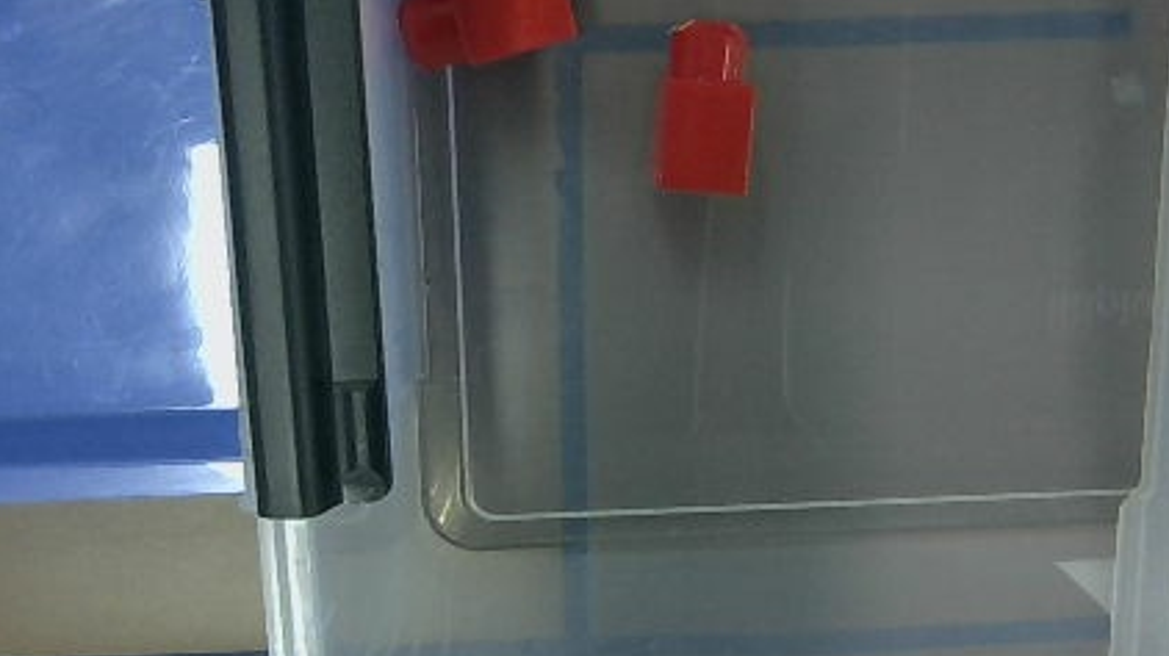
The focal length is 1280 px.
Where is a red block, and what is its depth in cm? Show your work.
Position in the image: (702, 120)
Edges: (700, 191), (714, 23)
Apparent span = sqrt((714 - 700)**2 + (191 - 23)**2) = 169 px
Physical span ~ 5.7 cm
Distance = focal length * physical span / apparent span = 1280 * 5.7 / 169 = 43.2 cm
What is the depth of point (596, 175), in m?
0.472
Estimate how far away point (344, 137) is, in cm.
29.9
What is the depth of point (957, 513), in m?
0.500
